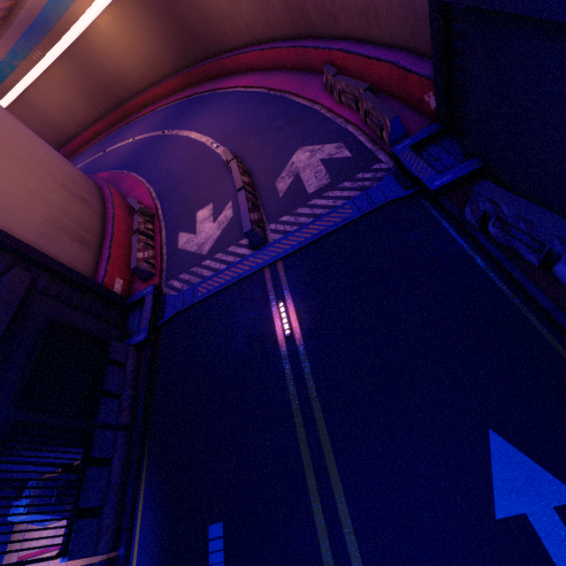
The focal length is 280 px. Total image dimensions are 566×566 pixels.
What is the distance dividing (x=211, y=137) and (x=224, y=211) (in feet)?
27.9

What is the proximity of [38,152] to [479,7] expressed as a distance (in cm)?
1787

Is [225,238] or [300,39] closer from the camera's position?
[225,238]

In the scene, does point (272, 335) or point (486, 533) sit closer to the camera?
point (486, 533)

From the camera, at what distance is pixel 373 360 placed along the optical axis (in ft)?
20.1

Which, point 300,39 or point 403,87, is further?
point 300,39

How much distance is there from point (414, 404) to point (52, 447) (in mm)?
8752

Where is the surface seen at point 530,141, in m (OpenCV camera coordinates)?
(4.63, -2.64, 5.30)

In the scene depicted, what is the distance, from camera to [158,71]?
28688 millimetres

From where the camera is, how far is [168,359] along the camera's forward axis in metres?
9.14

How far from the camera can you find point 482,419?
4.77 metres

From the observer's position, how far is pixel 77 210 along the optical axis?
1322 centimetres

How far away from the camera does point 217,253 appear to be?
10992mm

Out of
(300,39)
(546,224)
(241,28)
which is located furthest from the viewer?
(241,28)

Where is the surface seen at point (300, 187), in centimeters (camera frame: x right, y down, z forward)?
(65, -363, 1071)

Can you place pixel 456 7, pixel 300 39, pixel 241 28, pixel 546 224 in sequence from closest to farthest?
pixel 546 224 < pixel 456 7 < pixel 300 39 < pixel 241 28

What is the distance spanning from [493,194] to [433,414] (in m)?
4.43

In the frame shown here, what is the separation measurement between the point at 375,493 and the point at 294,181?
32.4 ft

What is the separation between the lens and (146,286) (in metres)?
11.9

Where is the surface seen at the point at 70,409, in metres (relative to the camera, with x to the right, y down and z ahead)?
(-5.82, 3.47, 7.74)

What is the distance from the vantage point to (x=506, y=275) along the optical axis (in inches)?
227

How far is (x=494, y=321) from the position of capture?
214 inches

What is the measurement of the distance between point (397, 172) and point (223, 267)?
6.52 metres
